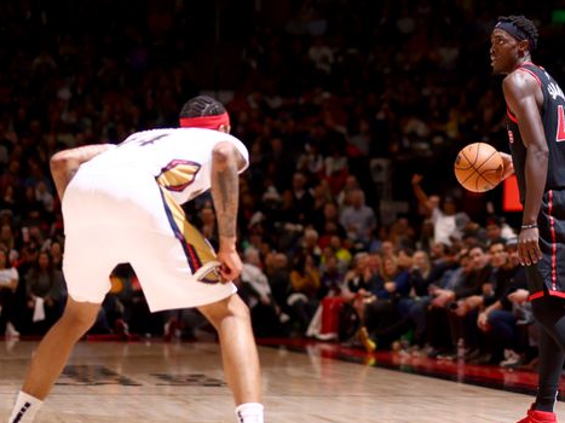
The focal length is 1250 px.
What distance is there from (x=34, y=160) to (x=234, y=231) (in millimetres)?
14457

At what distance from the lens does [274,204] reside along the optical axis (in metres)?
17.4

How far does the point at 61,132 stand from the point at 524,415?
13.8 m

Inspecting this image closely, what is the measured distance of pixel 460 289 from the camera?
39.5 feet

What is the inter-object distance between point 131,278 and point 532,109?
10782 mm

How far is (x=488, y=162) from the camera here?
19.1 ft

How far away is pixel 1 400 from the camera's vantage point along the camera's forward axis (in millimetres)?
7319

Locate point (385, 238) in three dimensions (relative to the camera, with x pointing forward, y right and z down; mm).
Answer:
(16028, 1317, 349)

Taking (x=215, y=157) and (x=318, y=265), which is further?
(x=318, y=265)

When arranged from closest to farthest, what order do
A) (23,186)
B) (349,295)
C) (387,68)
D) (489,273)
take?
(489,273) < (349,295) < (23,186) < (387,68)

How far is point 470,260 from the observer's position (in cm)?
1198

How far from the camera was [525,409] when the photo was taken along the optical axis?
23.2ft

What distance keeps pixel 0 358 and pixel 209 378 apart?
284 cm

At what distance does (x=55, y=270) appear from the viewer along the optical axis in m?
15.5

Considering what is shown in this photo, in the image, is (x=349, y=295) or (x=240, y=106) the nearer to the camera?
(x=349, y=295)

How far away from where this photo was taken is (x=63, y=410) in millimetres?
6684

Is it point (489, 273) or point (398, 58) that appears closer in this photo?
point (489, 273)

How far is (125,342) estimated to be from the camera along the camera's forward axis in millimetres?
14071

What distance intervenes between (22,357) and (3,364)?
3.12 feet

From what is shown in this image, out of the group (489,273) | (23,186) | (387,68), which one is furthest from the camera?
(387,68)

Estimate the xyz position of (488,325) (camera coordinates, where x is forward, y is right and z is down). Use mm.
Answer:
(11043, 1823, 1014)

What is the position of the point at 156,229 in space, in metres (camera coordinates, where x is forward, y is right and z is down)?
(4.37, -0.43, 0.06)

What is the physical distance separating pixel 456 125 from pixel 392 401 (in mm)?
11801
